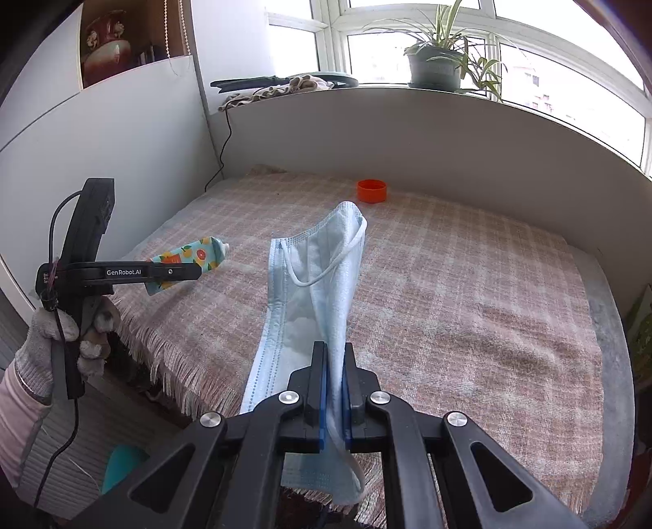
How far is the point at [528, 333] from where the picture was taken?
a) 4.2 cm
b) 8.6 cm
c) 17.7 cm
d) 2.0 cm
Answer:
c)
Kindly provide the distance between the point at [294, 185] and the point at [312, 251].
a) 34.1 cm
b) 54.8 cm
c) 21.3 cm
Answer:
a)
How far is the point at [409, 332] located from the point at [173, 187]?
a) 128.0 cm
b) 61.2 cm
Answer:
b)
How far is the point at [343, 483] from where the picture was taken?
a) 3.0 cm
b) 5.9 cm
c) 4.2 cm
d) 8.3 cm
Answer:
d)
